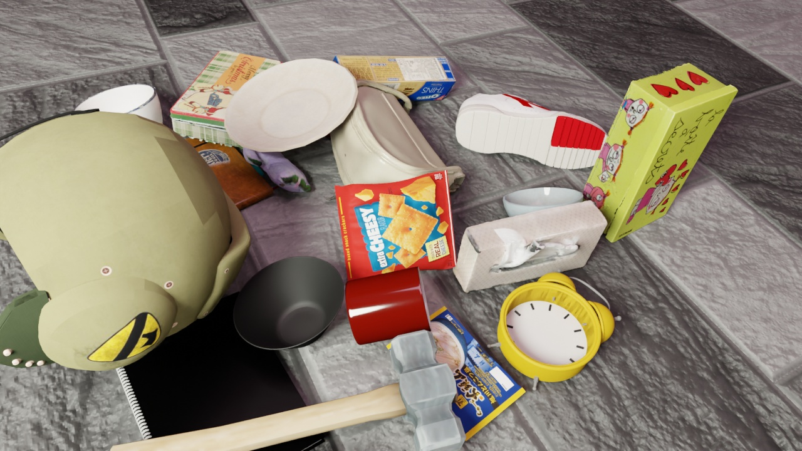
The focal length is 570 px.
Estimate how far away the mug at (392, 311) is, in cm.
65.9
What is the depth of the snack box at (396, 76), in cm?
93.4
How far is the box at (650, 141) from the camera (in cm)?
76.5
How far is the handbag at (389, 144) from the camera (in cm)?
84.0
